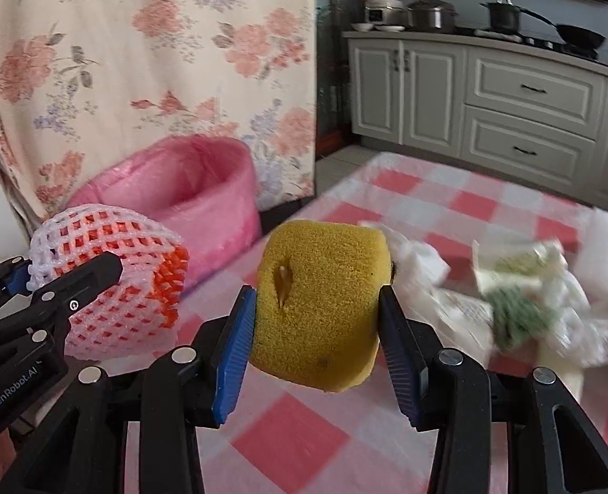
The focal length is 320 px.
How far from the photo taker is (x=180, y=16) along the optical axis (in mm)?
407

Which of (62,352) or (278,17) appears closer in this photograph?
(62,352)

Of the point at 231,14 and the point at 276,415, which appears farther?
the point at 231,14

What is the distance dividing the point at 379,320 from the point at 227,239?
24.3 cm

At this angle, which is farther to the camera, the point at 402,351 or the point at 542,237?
the point at 542,237

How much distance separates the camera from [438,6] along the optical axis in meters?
1.32

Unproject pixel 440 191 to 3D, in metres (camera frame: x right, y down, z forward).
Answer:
(0.181, -0.071, 0.397)

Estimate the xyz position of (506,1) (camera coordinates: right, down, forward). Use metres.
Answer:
(1.106, -1.303, 1.112)

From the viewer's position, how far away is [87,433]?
0.05 metres

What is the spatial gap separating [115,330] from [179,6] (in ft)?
1.68

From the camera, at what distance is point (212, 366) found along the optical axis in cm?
7.4

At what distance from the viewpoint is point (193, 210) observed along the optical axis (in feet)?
0.89

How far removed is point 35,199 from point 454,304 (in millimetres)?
532

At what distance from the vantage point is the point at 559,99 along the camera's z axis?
103.8 cm

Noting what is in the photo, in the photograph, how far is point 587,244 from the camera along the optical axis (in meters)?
0.23

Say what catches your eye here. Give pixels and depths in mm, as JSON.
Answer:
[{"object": "yellow sponge", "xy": [320, 307], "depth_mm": 114}, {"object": "red-checked tablecloth", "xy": [290, 446], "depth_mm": 181}]

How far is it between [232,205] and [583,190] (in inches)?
66.56

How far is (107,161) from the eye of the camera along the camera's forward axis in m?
0.45
